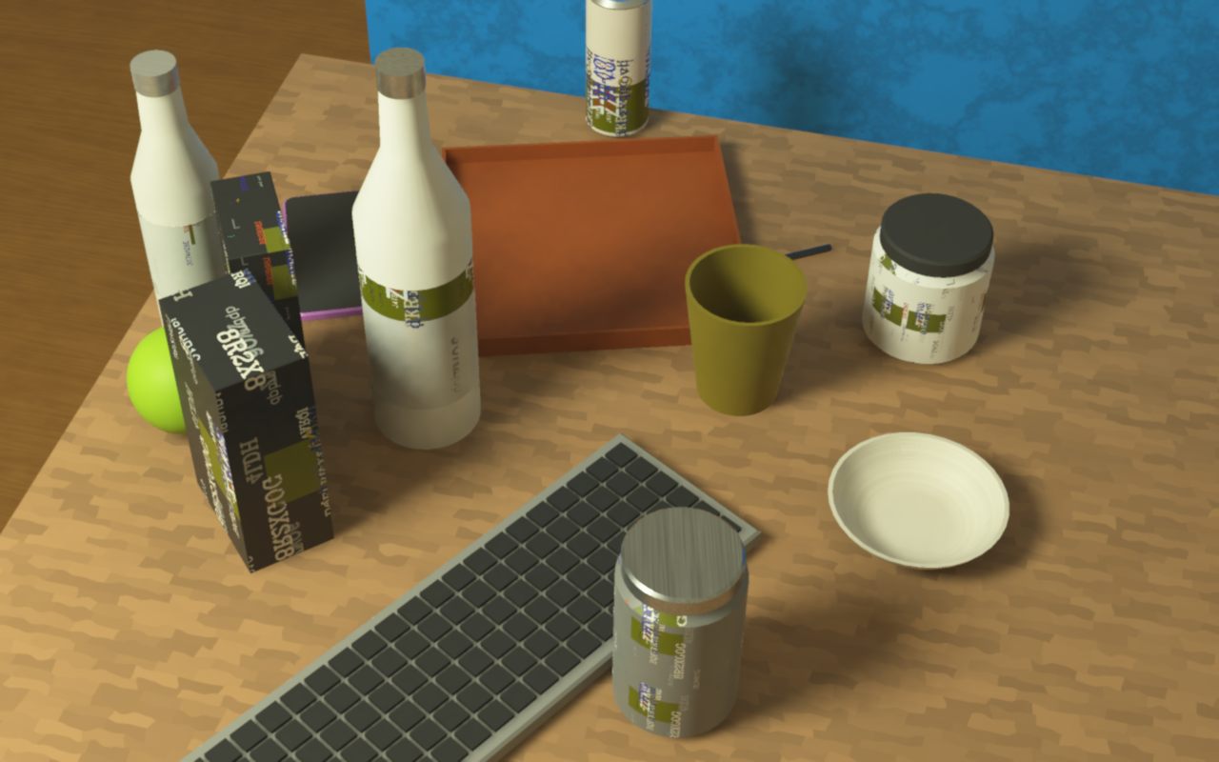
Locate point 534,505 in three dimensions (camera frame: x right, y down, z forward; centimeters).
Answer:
(-5.0, 8.4, 124.5)

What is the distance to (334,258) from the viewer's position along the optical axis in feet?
4.691

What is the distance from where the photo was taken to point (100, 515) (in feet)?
4.108

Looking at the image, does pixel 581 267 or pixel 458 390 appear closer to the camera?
pixel 458 390

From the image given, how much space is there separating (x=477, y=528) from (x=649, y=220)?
343 millimetres

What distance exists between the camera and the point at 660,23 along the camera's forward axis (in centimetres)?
175.2

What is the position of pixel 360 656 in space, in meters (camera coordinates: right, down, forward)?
(-0.155, 0.172, 1.155)

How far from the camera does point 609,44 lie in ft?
4.876

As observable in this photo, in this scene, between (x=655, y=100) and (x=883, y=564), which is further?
(x=655, y=100)

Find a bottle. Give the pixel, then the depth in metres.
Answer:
(416, 271), 1.183 metres

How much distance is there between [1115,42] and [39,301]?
5.463 feet

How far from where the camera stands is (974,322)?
53.12 inches

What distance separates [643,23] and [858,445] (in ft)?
1.369

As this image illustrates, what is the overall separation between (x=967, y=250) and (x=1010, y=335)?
0.374 feet

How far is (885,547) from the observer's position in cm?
123.6

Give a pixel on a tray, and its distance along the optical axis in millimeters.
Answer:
(590, 239), 1458 millimeters

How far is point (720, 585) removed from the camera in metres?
1.044

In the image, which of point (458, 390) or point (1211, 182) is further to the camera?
point (1211, 182)

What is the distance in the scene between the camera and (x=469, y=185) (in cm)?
150.4
